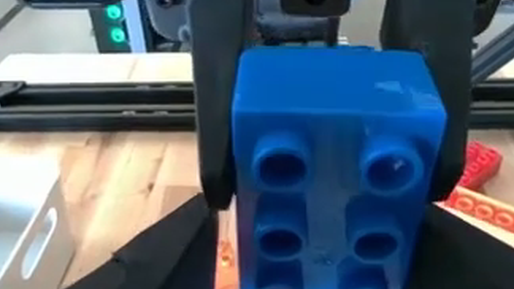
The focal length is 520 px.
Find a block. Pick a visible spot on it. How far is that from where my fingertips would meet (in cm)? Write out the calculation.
Where the fingertips would meet: at (311, 219), depth ≈ 11.0 cm
Block: at (335, 205), depth ≈ 8.6 cm
Ahead = object depth - fingertip depth = 8.6 - 11.0 = -2.4 cm
Right of the fingertips ≈ 0.2 cm
Down from the fingertips ≈ -0.6 cm
Straight-line distance = √(ahead² + right² + down²) = √((-2.4)² + 0.2² + (-0.6)²) = 2.5 cm
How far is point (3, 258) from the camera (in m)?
0.410
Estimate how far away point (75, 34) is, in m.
2.681
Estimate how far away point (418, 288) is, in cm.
9.2
